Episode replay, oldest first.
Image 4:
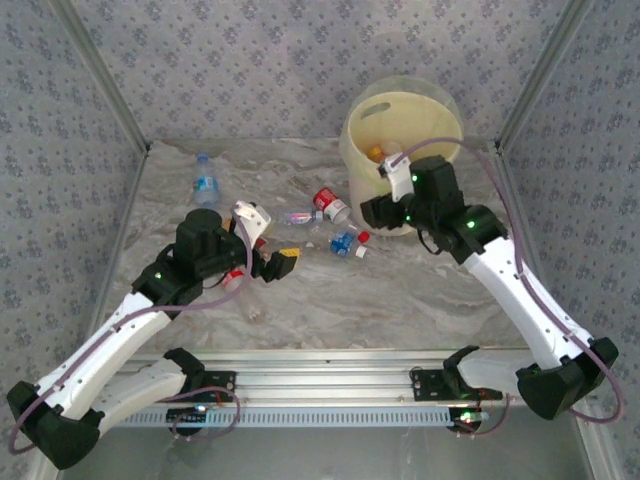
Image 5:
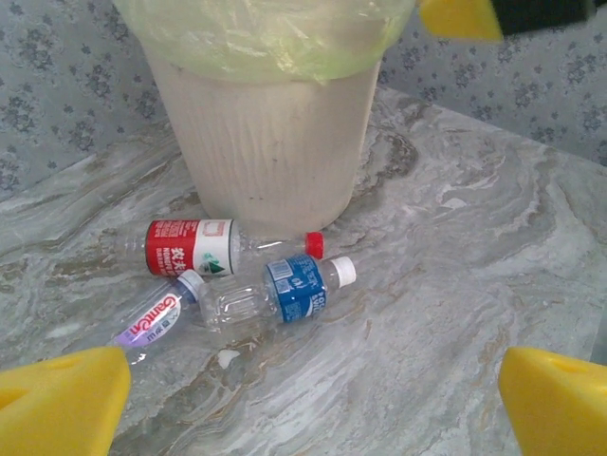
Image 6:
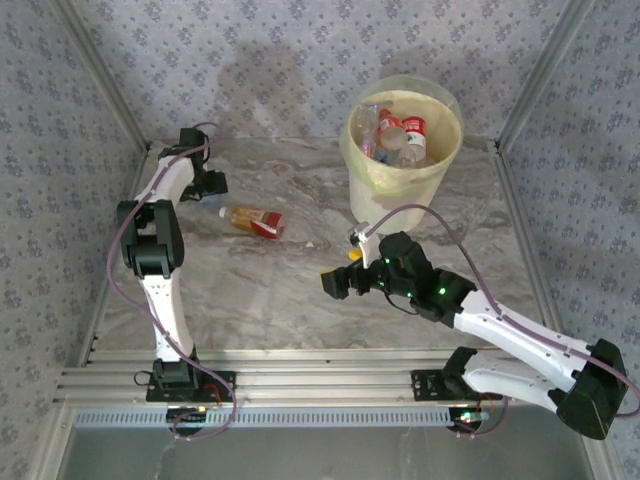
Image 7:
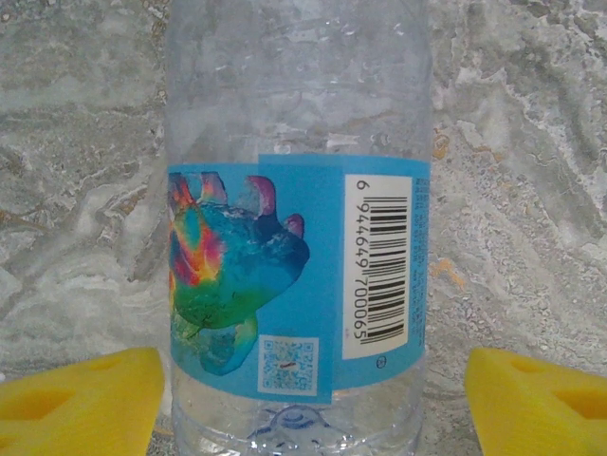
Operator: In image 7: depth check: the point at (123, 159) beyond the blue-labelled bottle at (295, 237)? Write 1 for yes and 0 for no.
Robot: 1
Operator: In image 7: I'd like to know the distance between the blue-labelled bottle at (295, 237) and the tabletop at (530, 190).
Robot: 110 mm
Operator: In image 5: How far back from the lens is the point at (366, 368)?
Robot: 367 mm
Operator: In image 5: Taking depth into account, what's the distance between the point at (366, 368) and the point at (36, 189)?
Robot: 518 mm
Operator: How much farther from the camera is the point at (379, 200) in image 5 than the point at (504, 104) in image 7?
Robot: 387 mm
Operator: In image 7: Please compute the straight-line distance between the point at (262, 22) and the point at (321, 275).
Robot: 107 mm
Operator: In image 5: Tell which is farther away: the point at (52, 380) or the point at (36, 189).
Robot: The point at (36, 189)
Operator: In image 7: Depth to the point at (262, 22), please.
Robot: 135 mm
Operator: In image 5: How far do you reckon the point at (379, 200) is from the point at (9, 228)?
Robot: 497 mm
